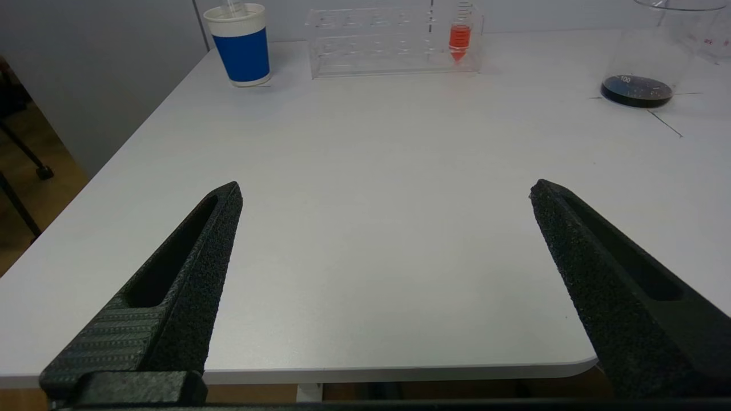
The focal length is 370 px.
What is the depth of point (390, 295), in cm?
25.4
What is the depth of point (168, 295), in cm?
7.7
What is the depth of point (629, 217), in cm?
29.6
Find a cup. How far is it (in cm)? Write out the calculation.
Location: (237, 30)
Opposite edges: (217, 48), (267, 42)
Size in pixels = √((267 - 217)² + (48 - 42)²) = 50 px
Physical size ≈ 6.5 cm
Distance from the camera = focal length · physical size / size in pixels = 370 · 6.5 / 50 = 48.1 cm
